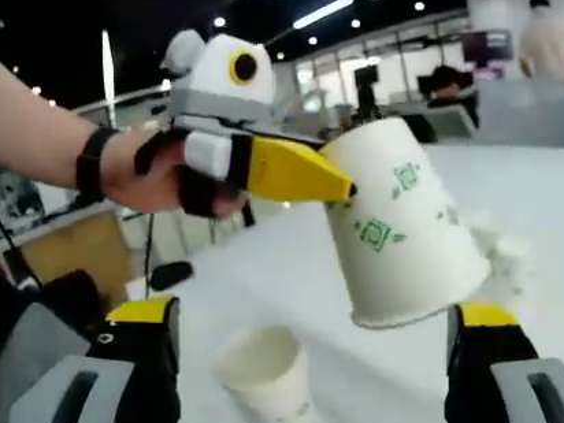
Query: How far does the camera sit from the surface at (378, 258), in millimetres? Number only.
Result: 114
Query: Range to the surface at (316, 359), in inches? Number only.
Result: 11.9
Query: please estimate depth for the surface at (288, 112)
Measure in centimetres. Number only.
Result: 534.7
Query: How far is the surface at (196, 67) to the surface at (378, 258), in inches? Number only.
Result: 6.8
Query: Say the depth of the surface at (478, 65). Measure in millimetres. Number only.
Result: 2148
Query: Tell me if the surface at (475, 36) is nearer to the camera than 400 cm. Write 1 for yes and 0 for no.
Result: 1
